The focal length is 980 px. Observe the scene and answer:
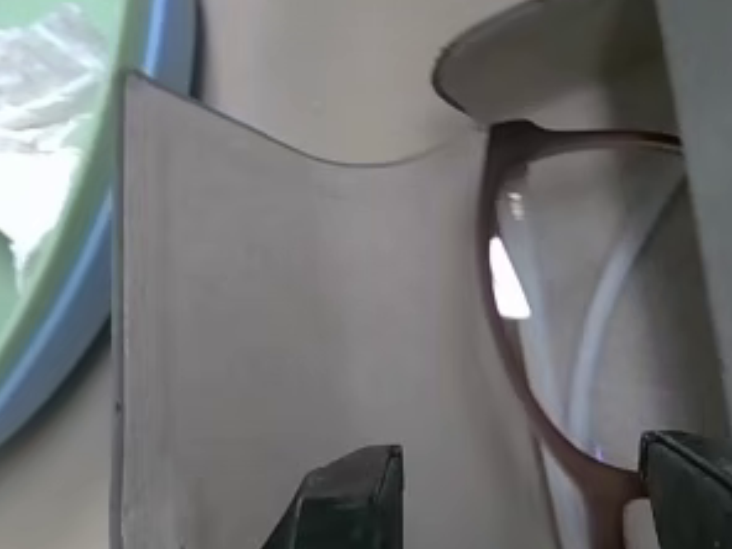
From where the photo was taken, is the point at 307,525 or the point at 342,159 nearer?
the point at 307,525

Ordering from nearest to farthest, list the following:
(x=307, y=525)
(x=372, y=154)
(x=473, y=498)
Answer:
(x=307, y=525) < (x=473, y=498) < (x=372, y=154)

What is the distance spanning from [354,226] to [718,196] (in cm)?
7.7

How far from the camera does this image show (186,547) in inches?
5.38

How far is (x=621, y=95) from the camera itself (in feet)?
0.513

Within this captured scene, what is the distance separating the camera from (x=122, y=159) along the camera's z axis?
0.145m

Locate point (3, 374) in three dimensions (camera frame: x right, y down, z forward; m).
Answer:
(-0.072, 0.020, 0.196)

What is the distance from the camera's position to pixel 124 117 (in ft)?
0.485

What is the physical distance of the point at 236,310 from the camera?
0.516ft

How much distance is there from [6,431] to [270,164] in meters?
0.087

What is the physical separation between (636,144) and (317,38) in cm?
7.6

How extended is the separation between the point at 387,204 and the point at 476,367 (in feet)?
0.119

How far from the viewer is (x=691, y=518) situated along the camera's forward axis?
10.5 centimetres

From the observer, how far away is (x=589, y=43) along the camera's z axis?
5.85 inches

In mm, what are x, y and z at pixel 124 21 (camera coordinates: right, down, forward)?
(-44, -47, 188)

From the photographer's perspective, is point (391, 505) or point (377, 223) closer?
point (391, 505)

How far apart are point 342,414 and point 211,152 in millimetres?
49

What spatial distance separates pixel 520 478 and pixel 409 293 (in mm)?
39

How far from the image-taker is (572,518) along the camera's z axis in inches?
5.78

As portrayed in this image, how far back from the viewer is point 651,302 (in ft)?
0.486

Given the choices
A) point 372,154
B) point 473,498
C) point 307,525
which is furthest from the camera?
point 372,154

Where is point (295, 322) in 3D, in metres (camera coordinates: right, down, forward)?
(-0.012, 0.009, 0.168)

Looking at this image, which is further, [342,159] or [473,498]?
[342,159]
